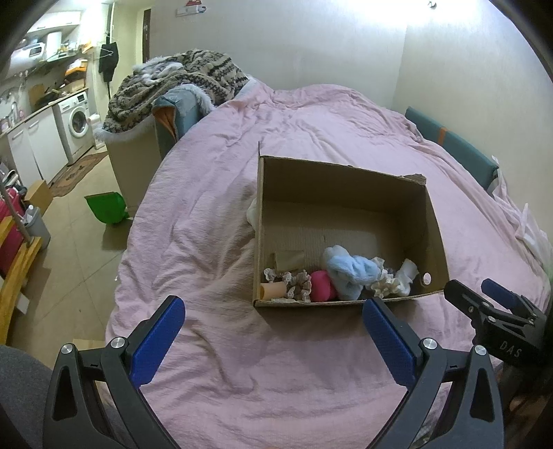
Prompt: How far apart are the knitted blanket at (x=210, y=70) and the open cardboard box at (x=345, y=221) in real space, point to point?
Response: approximately 32 in

Prompt: Tell me the distance from the camera to the pink ball at (x=322, y=286).
Response: approximately 11 in

Prompt: I need to know if the knitted blanket at (x=210, y=70) is closer than 13 in to the camera. True or false?
Response: false

Prompt: Guess how far the pink duvet at (x=214, y=248) is from the lens.
Response: approximately 13 in

Prompt: I want to know how far the pink ball at (x=322, y=286) is from the pink duvet at (x=214, y=248).
Response: approximately 7 in

Prompt: Which is nearest the camera out of the spot at pixel (x=324, y=387) and the open cardboard box at (x=345, y=221)?
Response: the spot at pixel (x=324, y=387)

